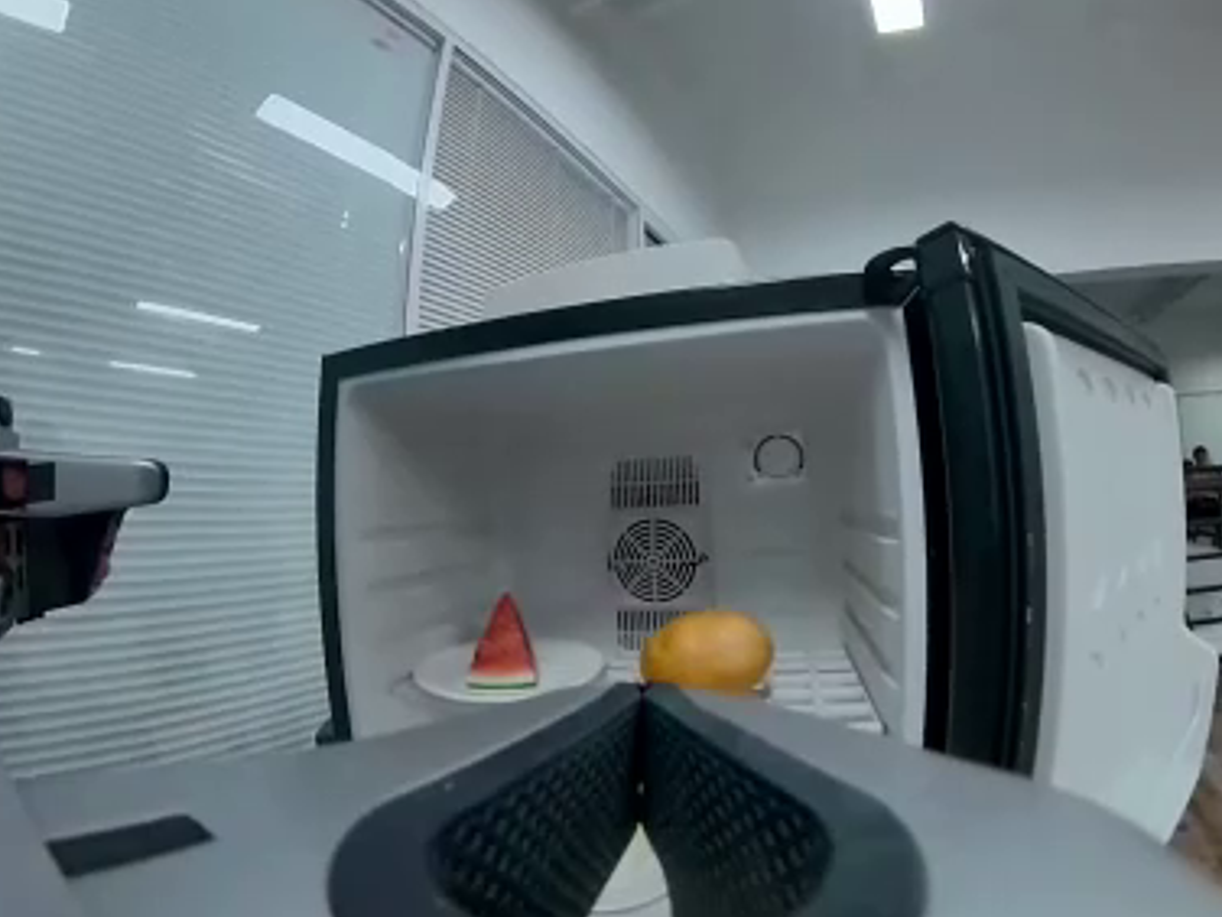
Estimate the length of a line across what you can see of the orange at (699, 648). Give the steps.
Actual size ≈ 8.3 cm
Opposite edges: (645, 641), (770, 658)
Size in pixels = √((770 - 645)² + (658 - 641)²) = 126 px
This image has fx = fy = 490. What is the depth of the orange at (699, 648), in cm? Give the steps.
Depth = focal length × actual size / size in pixels = 490 × 8.3 / 126 = 32.3 cm
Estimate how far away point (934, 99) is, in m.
2.27
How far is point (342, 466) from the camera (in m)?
0.33
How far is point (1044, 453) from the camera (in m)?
0.19
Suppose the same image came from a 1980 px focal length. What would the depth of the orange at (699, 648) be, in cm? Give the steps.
Depth = focal length × actual size / size in pixels = 1980 × 8.3 / 126 = 130.4 cm
